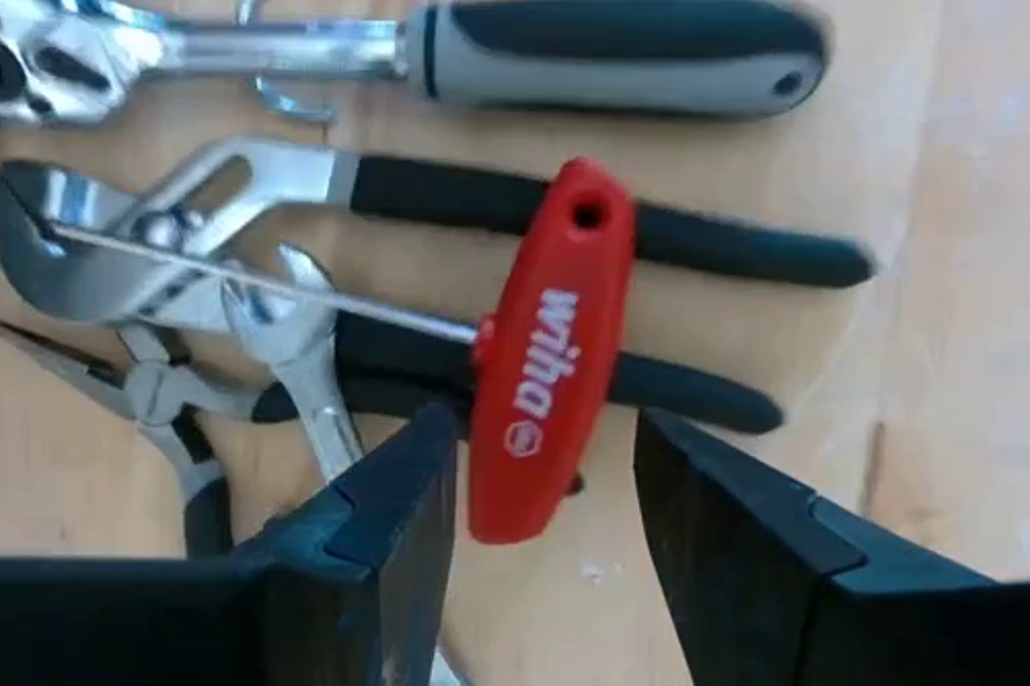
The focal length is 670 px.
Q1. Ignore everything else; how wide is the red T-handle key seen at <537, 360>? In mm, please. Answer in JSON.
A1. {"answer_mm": 27}

